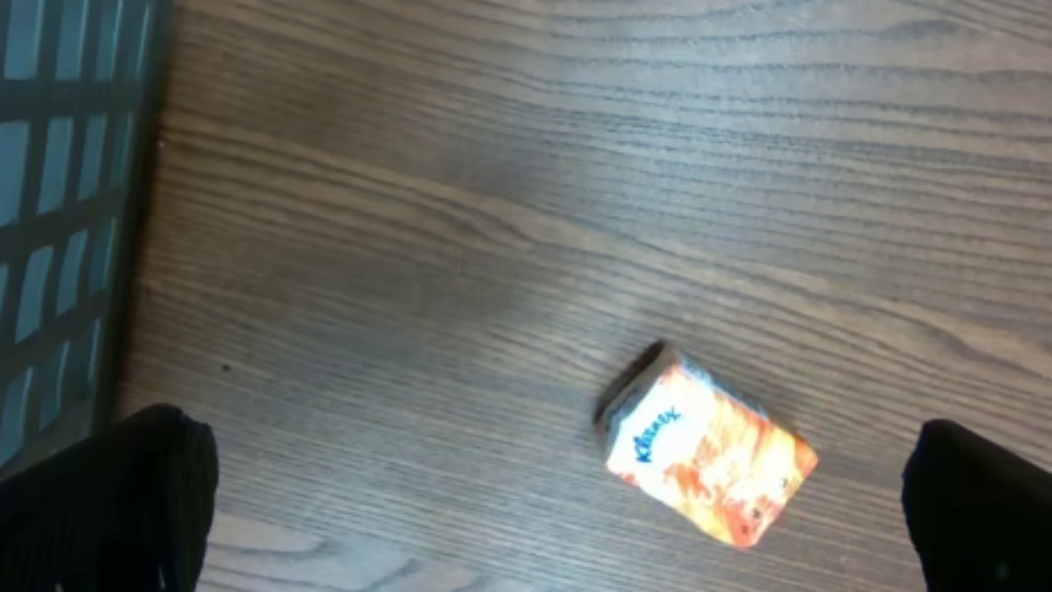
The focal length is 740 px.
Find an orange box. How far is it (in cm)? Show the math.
Pixel: (697, 447)
Edge pixels: (619, 392), (782, 510)
Size in the image = √((782 - 619)² + (510 - 392)²) = 201 px
Real size ≈ 8.1 cm
Depth = focal length × real size / size in the image = 740 × 8.1 / 201 = 29.8 cm
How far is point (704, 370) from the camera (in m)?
0.318
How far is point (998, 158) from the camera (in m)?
0.314
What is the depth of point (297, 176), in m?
0.299
